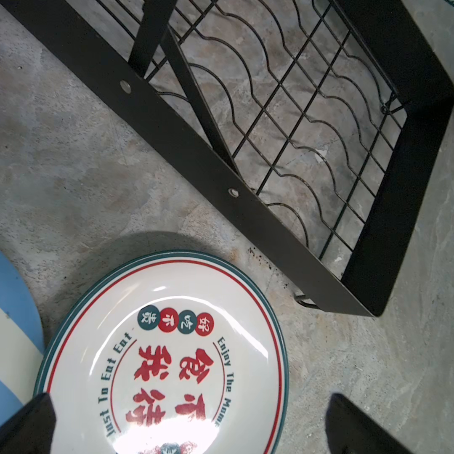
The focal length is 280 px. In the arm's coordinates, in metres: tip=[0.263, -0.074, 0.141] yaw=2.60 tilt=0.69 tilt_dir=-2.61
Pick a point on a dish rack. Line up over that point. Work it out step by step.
Dish rack: pixel (404, 181)
Where the gripper would land: (122, 338)
Offset right in the picture ≈ 0.280 m
Offset up in the picture ≈ 0.136 m
Picture right, in the arm's axes = (cos(yaw), sin(yaw)) = (cos(2.60), sin(2.60)) = (-0.857, 0.516)
Picture up, in the arm's axes = (-sin(yaw), cos(yaw)) = (-0.516, -0.857)
Move = offset right × picture right + offset up × picture up = 0.280 × (-0.857, 0.516) + 0.136 × (-0.516, -0.857) = (-0.310, 0.028) m
New position = tip + move = (0.263, -0.074) + (-0.310, 0.028) = (-0.047, -0.046) m
Distance to move = √((-0.310)² + 0.028²) = 0.311 m
Lined up already (within 0.02 m)? 0.311 ≥ 0.02, so no
